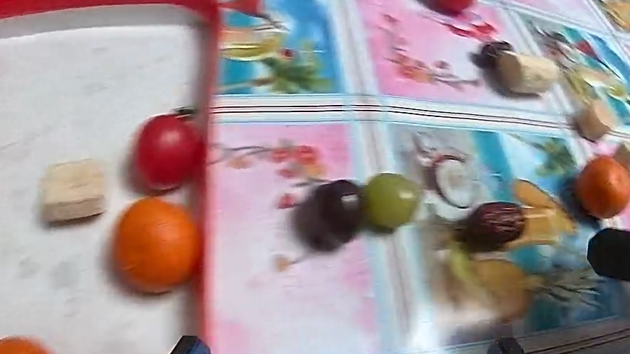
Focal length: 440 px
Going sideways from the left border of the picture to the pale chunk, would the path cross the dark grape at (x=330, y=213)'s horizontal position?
No
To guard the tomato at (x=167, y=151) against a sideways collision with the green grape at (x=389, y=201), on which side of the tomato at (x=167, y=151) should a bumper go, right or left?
Right
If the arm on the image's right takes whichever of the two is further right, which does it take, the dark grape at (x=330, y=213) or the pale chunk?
The dark grape
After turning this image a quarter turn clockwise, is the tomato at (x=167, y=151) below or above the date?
Above
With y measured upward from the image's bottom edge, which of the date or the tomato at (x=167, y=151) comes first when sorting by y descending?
The tomato
